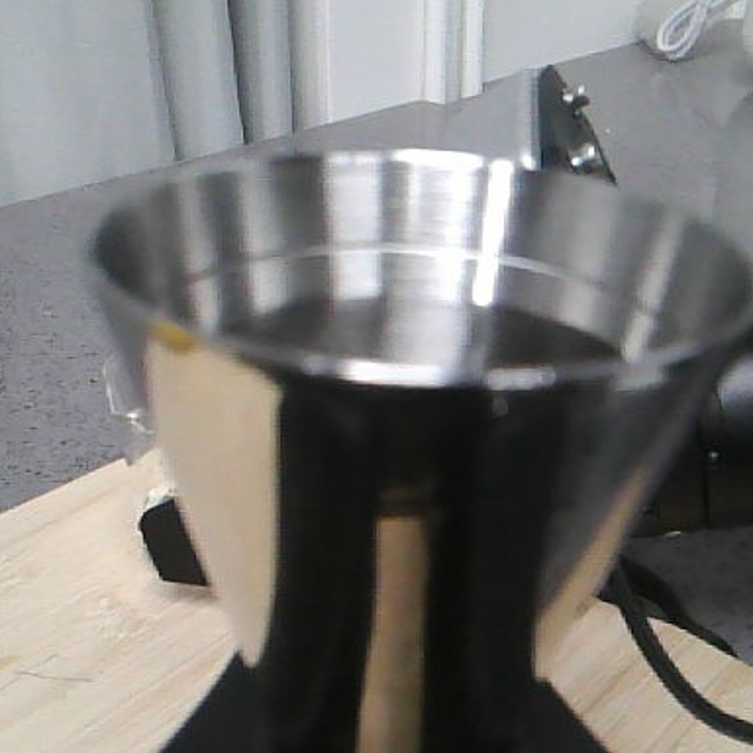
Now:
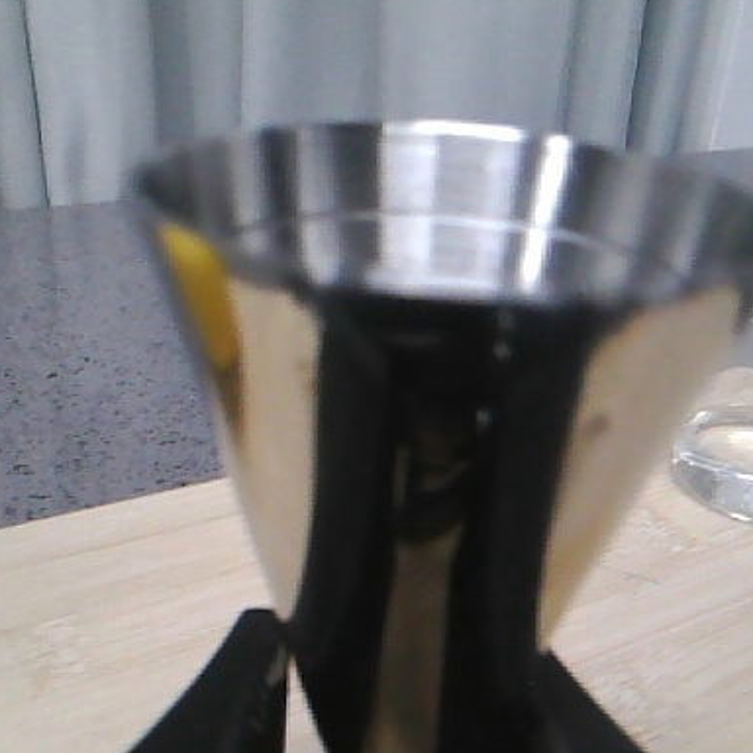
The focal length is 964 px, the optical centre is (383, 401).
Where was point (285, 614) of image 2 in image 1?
on the gripper
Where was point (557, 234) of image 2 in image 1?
moved
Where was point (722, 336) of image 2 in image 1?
moved
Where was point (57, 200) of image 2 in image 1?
out of view
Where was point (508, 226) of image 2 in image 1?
moved
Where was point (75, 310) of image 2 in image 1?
out of view
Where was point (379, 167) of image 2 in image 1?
moved
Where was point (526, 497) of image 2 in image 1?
on the gripper
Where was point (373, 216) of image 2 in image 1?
moved
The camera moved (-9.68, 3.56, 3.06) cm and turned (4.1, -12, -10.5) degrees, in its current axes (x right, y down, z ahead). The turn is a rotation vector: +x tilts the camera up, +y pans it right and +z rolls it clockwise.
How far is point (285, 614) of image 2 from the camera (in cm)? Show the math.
Match in image 1: it moves with the camera, so can't triangulate
Depth ≈ 8.3 cm
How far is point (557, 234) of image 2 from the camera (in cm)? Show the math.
Match in image 1: it moved, so can't triangulate
Depth ≈ 9.7 cm
